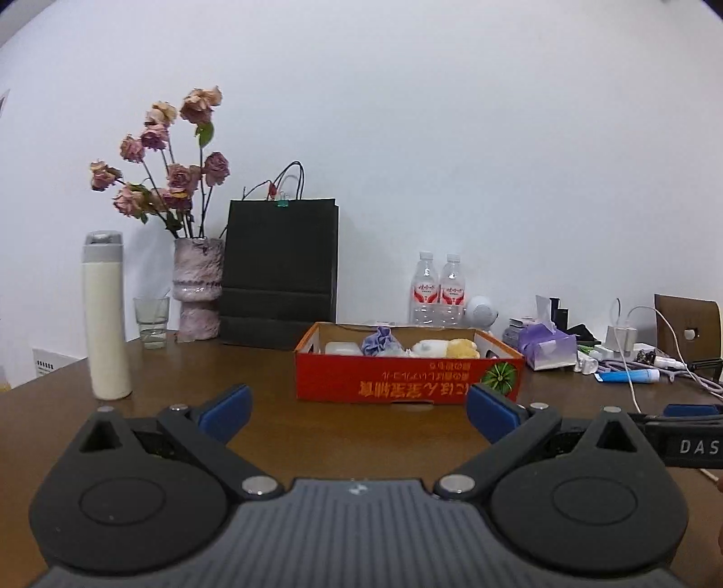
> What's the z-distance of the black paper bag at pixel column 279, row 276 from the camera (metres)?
0.699 m
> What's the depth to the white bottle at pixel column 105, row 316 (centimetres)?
34.7 cm
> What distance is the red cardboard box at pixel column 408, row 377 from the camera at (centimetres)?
43.7 cm
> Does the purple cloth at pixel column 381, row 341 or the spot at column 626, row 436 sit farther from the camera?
The purple cloth at pixel column 381, row 341
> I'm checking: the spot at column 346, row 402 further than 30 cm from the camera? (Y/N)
Y
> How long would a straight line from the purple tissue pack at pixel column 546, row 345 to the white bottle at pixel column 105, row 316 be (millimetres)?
732 mm
